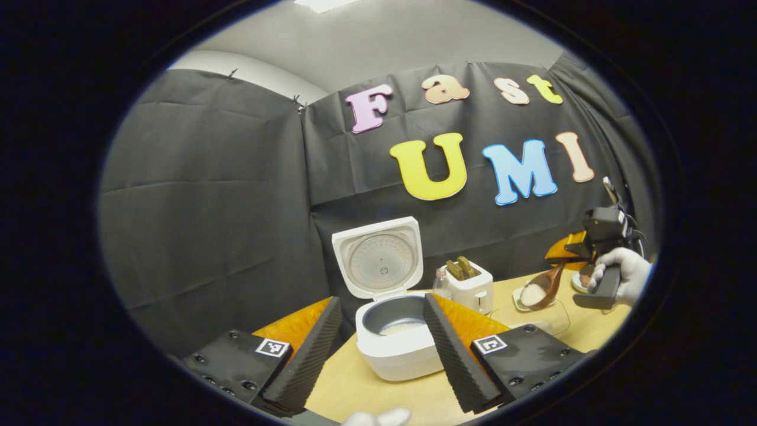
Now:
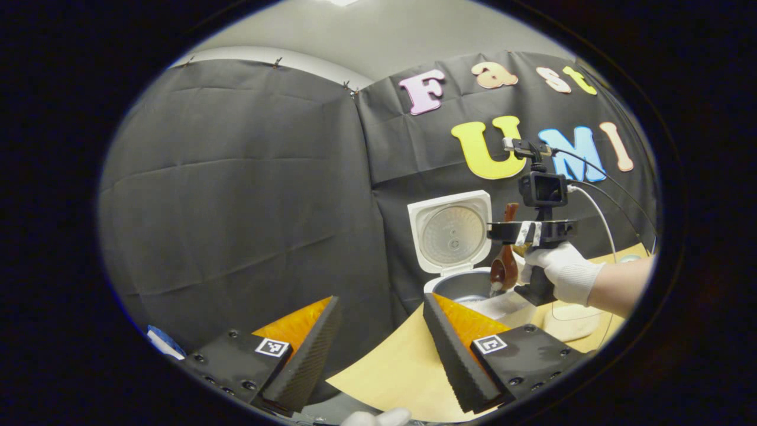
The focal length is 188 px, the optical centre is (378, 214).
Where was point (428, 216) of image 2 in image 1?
[353, 245]
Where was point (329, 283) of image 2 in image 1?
[270, 305]
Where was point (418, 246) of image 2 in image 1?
[345, 274]
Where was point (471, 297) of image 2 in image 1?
[406, 320]
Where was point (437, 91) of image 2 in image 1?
[382, 107]
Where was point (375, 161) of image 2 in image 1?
[314, 183]
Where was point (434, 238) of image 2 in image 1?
[361, 265]
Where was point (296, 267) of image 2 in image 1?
[237, 291]
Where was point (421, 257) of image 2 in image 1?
[351, 284]
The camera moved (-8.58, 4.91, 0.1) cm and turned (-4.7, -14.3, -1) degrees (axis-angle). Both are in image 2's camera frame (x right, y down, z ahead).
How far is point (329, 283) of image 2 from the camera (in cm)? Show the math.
Same point in image 1: (270, 305)
Lens distortion: too large to triangulate
Estimated depth ~ 79.3 cm
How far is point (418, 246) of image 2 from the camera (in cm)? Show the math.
Same point in image 1: (345, 274)
Lens distortion: too large to triangulate
Estimated depth ~ 55.5 cm
